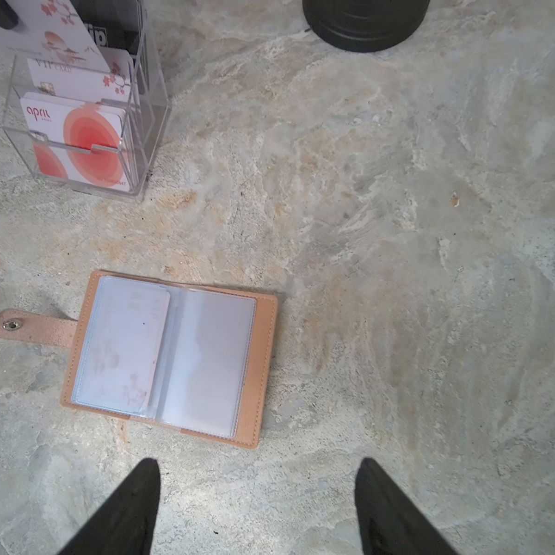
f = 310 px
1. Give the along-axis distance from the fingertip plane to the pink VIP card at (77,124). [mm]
around 212 mm
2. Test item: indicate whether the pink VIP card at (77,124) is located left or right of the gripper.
left
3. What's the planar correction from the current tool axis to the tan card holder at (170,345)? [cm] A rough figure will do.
7 cm to the left and 6 cm down
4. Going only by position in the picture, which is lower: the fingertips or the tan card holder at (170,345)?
the fingertips
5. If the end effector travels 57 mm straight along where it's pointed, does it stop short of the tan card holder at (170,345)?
yep
